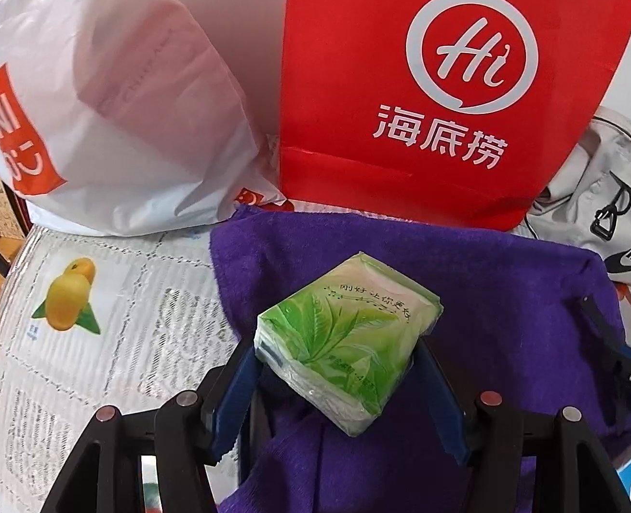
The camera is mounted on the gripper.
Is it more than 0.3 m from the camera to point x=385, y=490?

no

